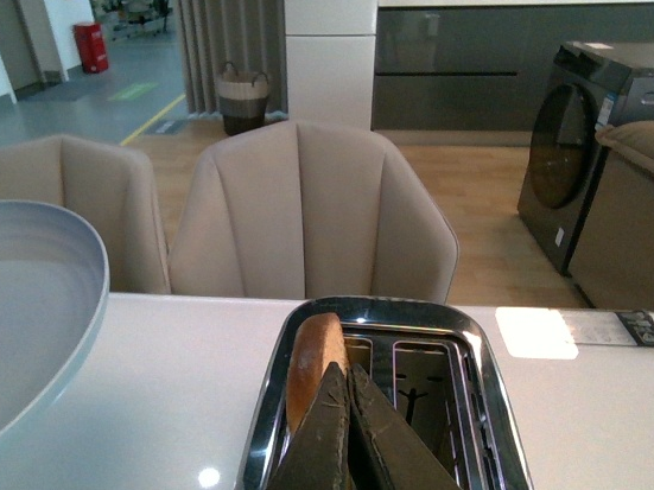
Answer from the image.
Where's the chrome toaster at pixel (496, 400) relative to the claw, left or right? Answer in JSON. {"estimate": "right"}
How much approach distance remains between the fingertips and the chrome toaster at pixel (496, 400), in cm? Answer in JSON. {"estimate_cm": 14}
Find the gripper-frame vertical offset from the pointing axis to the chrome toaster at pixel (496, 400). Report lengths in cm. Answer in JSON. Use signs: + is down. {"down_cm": 14}
